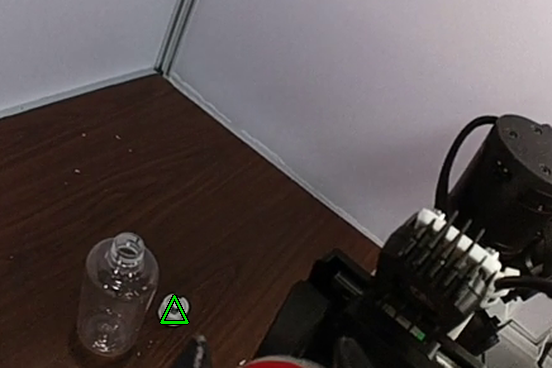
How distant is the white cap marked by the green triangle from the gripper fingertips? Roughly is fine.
41 cm

